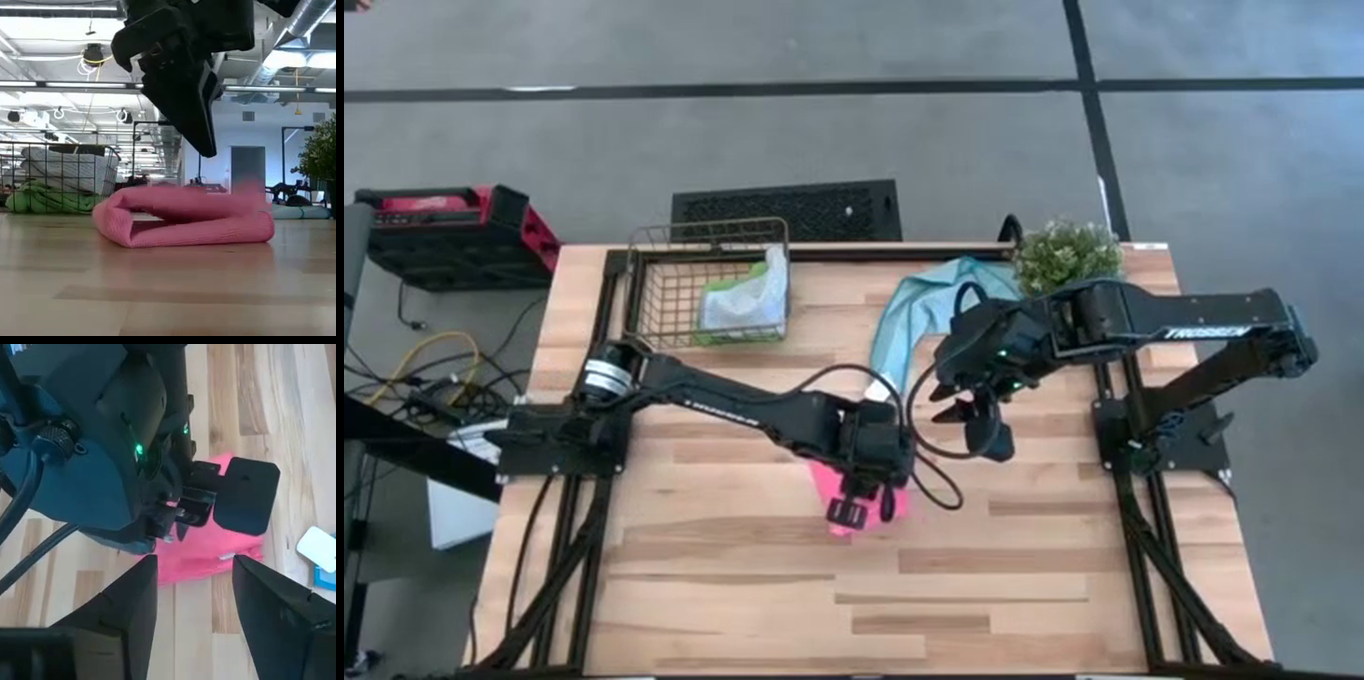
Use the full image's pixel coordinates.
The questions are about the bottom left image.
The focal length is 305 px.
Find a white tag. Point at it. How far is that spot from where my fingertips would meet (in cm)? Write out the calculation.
Where the fingertips would meet: at (195, 565), depth ≈ 10.9 cm
White tag: at (326, 549), depth ≈ 34.4 cm
Ahead = object depth - fingertip depth = 34.4 - 10.9 = 23.5 cm
Right of the fingertips ≈ 17.1 cm
Down from the fingertips ≈ 2.2 cm
Total distance = √(ahead² + right² + down²) = √(23.5² + 17.1² + 2.2²) = 29.1 cm
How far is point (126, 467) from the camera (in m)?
0.114
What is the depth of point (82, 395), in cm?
10.3
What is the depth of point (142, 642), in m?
0.076
